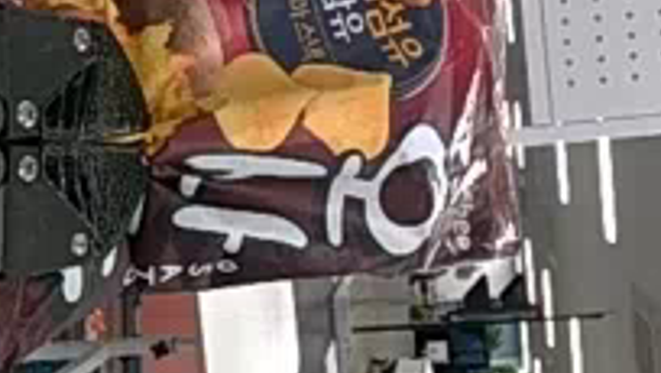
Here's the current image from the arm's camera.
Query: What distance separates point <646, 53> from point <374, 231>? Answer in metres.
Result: approximately 0.425m
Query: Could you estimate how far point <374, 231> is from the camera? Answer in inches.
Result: approximately 8.9in
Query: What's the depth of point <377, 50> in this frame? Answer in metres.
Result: approximately 0.221m
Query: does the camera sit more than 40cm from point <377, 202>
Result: no
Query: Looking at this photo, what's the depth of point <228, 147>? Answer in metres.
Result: approximately 0.205m
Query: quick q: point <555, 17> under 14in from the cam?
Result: no
